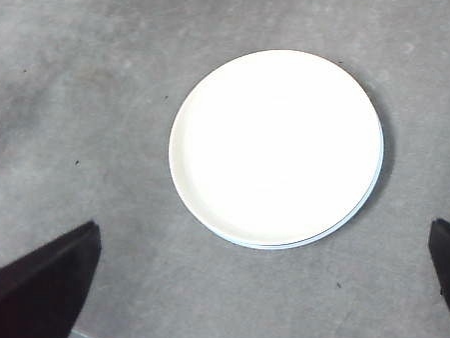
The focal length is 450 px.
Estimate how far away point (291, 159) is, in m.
0.444
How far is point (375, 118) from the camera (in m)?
0.425
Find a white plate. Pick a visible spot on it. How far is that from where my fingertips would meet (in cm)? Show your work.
Where the fingertips would meet: at (268, 234), depth ≈ 12.3 cm
White plate: at (275, 147), depth ≈ 45.4 cm
Forward = object depth - fingertip depth = 45.4 - 12.3 = 33.1 cm
Right of the fingertips ≈ 1.1 cm
Down from the fingertips ≈ -0.9 cm
Distance = sqrt(forward^2 + right^2 + down^2) = sqrt(33.1^2 + 1.1^2 + (-0.9)^2) = 33.1 cm
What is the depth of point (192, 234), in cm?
43.3
